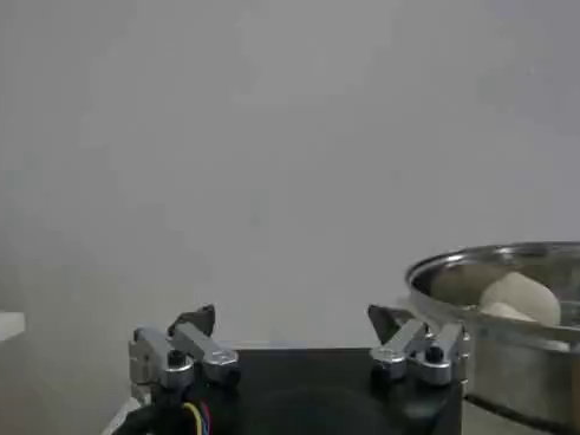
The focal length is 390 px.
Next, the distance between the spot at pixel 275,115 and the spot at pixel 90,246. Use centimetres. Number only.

42.1

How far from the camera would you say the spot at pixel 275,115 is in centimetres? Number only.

68.3

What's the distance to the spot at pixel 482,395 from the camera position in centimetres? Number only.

29.0

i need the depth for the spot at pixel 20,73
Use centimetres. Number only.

68.9

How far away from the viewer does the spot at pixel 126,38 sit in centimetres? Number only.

67.7

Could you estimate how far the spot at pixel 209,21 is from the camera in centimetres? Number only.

66.9

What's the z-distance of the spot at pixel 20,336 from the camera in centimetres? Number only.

72.9

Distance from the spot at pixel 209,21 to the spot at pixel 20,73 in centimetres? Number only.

36.3

